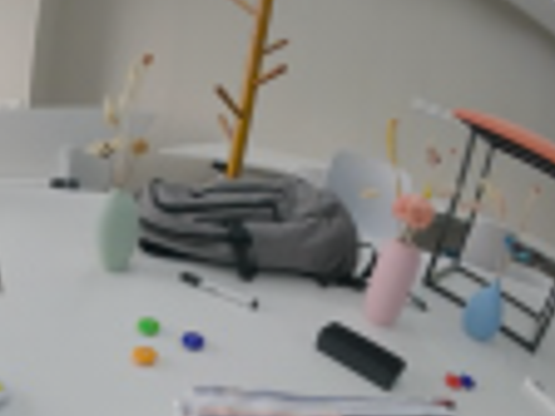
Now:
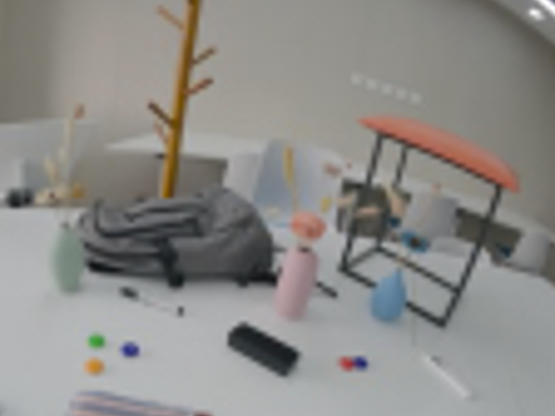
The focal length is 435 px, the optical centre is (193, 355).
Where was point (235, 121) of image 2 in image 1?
[294, 137]
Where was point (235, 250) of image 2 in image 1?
[318, 241]
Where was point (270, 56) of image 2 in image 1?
[332, 72]
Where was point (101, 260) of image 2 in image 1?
[157, 239]
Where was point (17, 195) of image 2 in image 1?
[62, 181]
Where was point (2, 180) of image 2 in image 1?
[47, 168]
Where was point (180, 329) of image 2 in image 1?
[254, 323]
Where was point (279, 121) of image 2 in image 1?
[340, 140]
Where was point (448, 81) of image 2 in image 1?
[507, 111]
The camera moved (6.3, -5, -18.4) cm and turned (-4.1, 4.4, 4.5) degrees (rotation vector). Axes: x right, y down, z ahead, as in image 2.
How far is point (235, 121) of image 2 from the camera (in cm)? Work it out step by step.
In image 1: (294, 137)
Lens distortion: too large to triangulate
Depth ≈ 257.7 cm
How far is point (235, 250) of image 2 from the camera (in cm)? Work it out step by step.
In image 1: (318, 241)
Lens distortion: too large to triangulate
Depth ≈ 95.7 cm
